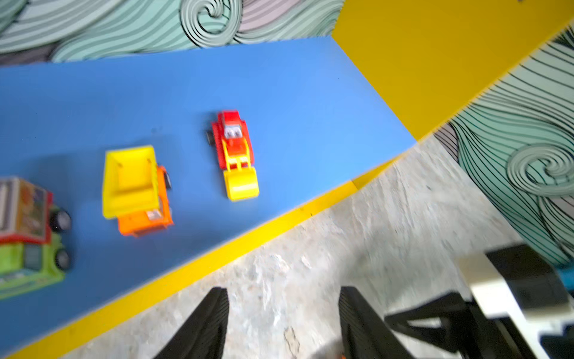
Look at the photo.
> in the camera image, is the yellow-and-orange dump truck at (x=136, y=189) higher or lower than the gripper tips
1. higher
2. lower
1. higher
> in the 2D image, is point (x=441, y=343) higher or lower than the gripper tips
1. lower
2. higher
1. lower
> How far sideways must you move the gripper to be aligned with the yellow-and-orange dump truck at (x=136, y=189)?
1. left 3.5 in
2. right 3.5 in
1. left 3.5 in
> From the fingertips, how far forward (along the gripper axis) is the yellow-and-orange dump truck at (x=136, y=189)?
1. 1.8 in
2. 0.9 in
1. 1.8 in
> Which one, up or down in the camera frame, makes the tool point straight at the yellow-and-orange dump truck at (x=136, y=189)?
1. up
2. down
1. up
